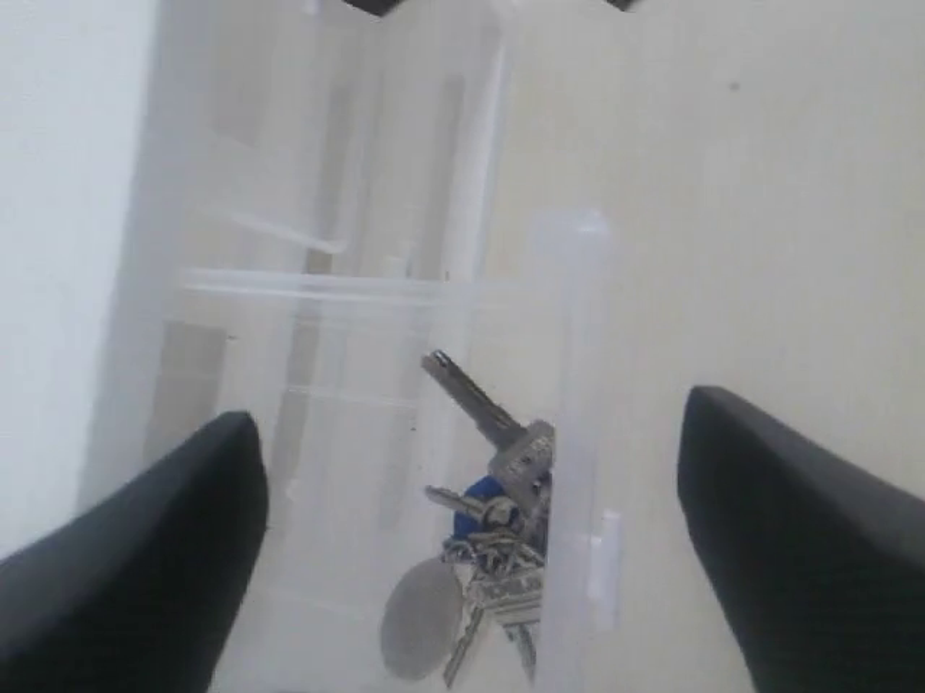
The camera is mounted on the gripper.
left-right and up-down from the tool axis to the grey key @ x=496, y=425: Right by 0.4 inches; down by 1.6 inches
